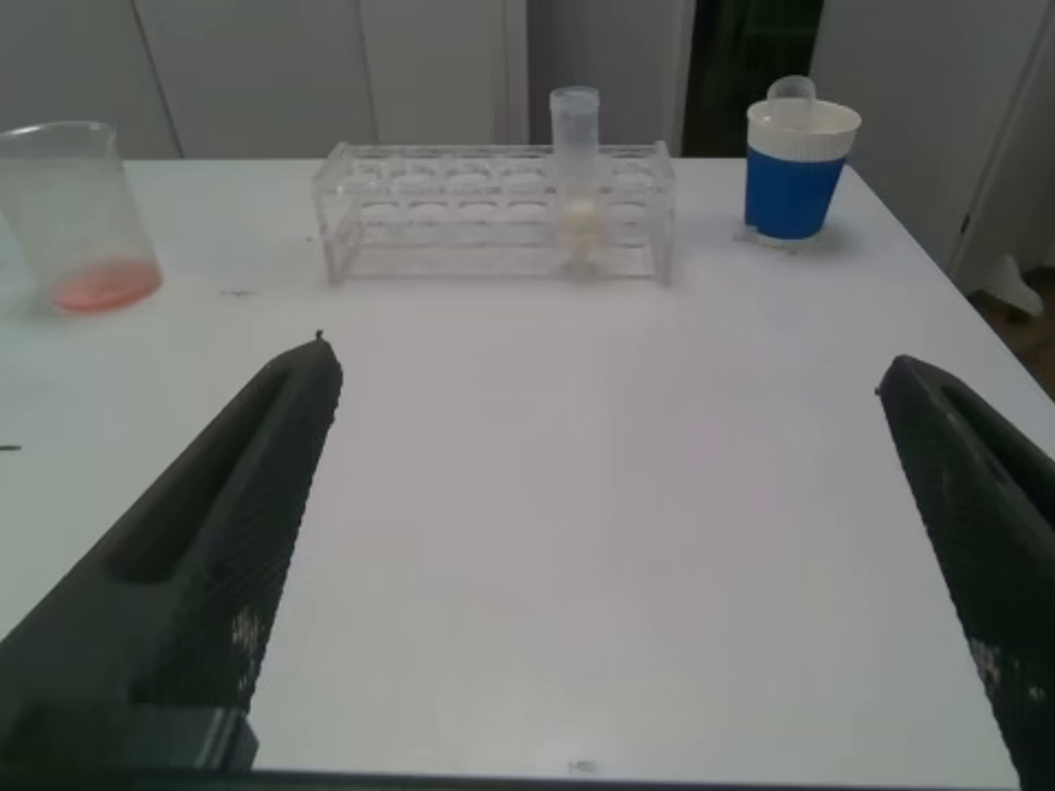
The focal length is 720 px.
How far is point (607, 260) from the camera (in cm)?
50.6
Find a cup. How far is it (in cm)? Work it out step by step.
Pixel: (803, 128)
Edges: (747, 146), (838, 179)
Apparent size = √((838 - 747)² + (179 - 146)²) = 97 px
Physical size ≈ 6.8 cm
Depth = focal length · physical size / apparent size = 720 · 6.8 / 97 = 50.5 cm
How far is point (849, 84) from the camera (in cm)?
145.6
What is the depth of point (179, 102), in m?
1.353
